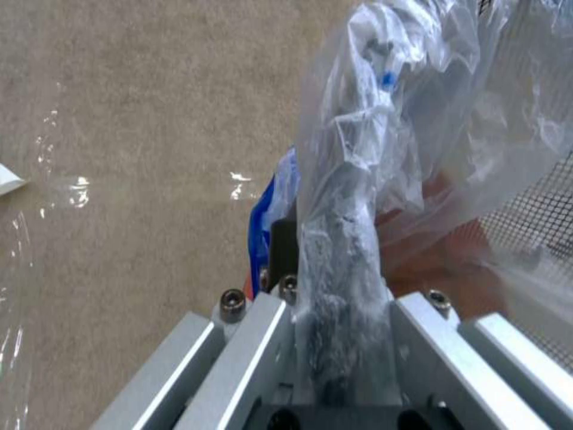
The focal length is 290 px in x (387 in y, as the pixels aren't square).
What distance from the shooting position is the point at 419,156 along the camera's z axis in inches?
5.68

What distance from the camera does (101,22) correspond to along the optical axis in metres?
0.550

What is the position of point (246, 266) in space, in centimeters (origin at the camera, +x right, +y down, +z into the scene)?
(-6.5, 6.5, 47.9)

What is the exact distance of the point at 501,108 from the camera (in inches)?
5.93

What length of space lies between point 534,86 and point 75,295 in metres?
0.493

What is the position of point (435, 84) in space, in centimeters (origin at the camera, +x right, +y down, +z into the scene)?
(6.5, -4.2, 12.7)

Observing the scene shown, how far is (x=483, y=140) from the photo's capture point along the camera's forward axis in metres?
0.157

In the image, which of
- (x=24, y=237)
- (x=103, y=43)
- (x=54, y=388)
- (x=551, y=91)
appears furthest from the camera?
(x=103, y=43)

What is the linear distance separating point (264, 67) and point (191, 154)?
0.239m

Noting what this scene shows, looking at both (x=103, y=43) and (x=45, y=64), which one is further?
(x=103, y=43)

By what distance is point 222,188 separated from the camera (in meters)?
0.513

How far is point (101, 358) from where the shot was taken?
0.377m

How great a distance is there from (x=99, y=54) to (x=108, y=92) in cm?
6.8

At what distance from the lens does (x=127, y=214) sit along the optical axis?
1.471 ft

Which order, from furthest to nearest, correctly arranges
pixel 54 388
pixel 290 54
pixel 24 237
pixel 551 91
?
pixel 290 54
pixel 24 237
pixel 54 388
pixel 551 91

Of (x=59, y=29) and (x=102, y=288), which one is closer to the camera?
(x=102, y=288)

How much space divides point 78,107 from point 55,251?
19.0 cm

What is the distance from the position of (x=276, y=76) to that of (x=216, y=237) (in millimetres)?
320

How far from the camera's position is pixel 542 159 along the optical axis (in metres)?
0.156

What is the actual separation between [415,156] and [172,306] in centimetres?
38.4

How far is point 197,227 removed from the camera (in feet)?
1.560

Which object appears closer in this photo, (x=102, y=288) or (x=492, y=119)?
(x=492, y=119)

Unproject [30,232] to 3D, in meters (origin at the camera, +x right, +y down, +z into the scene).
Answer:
(-0.352, 0.020, 0.399)
